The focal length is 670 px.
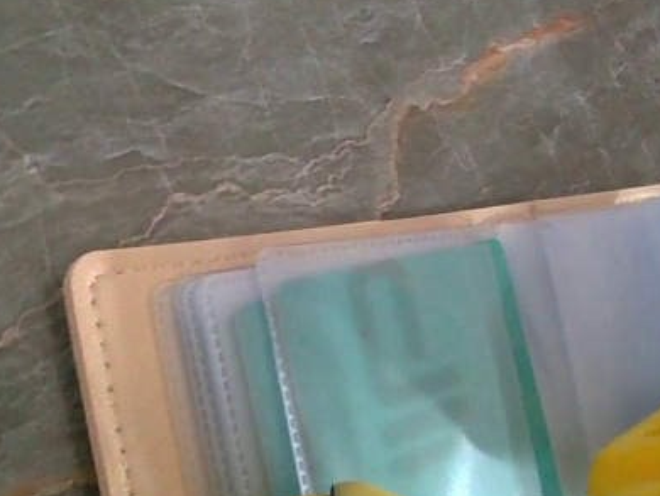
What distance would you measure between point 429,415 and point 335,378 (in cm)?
2.0

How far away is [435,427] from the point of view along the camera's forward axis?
116 millimetres

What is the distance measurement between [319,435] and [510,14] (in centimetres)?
11.7

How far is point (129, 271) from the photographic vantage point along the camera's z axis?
10.2 centimetres

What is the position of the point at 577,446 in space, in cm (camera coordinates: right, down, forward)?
(5.1, 4.0, 13.3)

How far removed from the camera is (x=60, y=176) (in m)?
0.102

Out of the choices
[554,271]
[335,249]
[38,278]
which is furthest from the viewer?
[554,271]

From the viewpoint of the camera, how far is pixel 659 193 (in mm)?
184

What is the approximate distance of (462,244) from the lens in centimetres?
13.6

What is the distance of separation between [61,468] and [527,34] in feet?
0.471

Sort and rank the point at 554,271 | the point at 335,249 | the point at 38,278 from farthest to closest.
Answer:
1. the point at 554,271
2. the point at 335,249
3. the point at 38,278

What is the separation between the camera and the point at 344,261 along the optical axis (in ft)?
0.390

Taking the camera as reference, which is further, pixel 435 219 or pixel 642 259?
pixel 642 259

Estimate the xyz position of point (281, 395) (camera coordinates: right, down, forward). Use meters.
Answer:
(-0.008, 0.023, 0.105)

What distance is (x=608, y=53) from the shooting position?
7.35 inches

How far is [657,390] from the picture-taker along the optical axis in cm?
15.1

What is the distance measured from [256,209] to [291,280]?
0.050 ft

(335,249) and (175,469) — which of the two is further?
(335,249)

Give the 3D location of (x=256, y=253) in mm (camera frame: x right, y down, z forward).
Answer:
(-13, 1, 114)

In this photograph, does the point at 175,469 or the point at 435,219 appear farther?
the point at 435,219

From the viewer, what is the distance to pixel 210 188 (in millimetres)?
114

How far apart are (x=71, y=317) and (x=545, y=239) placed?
0.102m

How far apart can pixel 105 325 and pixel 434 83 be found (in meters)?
0.089
